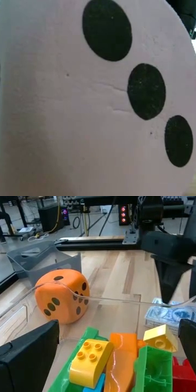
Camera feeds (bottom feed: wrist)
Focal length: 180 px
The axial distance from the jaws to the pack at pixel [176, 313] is 187 mm.
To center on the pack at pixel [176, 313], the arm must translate right.
